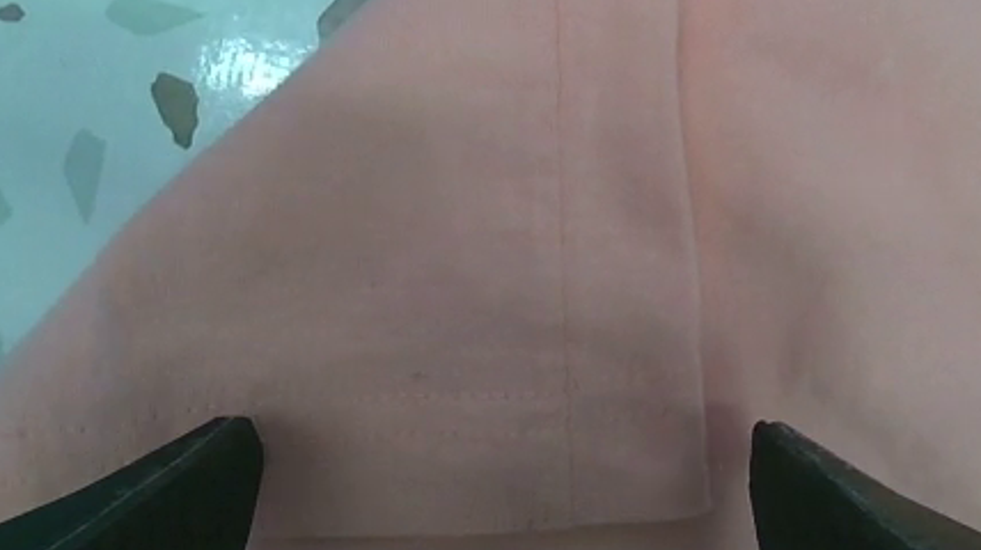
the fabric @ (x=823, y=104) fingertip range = 3.1in
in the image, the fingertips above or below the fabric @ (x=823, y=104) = below
